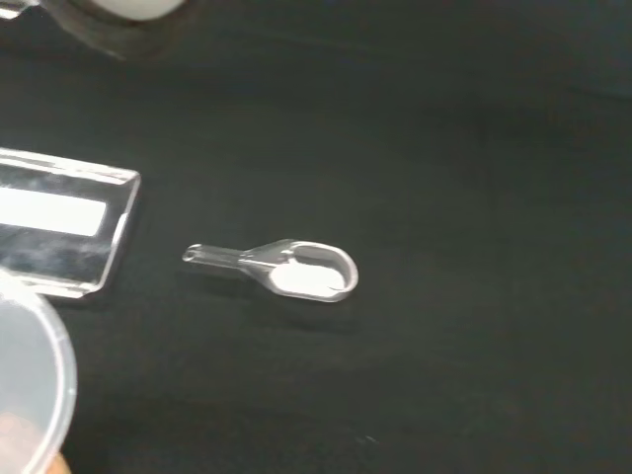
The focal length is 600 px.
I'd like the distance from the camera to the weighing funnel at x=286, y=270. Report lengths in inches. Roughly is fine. About 15 in from the camera.
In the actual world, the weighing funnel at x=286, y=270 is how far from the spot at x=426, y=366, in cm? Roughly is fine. I'd say 10 cm.
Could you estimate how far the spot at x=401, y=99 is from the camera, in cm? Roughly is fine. About 51 cm from the camera.
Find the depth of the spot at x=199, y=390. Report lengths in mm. It's 334 mm away.
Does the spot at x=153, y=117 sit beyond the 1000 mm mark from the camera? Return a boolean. false
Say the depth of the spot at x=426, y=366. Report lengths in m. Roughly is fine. That's 0.37 m.
